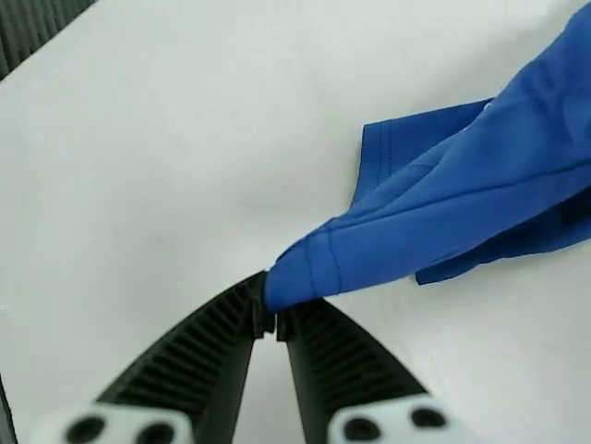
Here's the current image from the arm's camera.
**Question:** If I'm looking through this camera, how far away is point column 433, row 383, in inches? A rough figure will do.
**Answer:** It's about 11 inches away.

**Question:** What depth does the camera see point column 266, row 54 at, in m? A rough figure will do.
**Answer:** About 0.32 metres from the camera.

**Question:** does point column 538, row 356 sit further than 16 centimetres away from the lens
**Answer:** yes

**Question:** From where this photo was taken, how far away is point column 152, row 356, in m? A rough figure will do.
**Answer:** Approximately 0.09 metres.

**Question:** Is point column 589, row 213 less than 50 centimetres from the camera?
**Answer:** yes

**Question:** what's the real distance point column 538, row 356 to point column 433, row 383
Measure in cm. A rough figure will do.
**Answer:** My estimate is 7 centimetres.

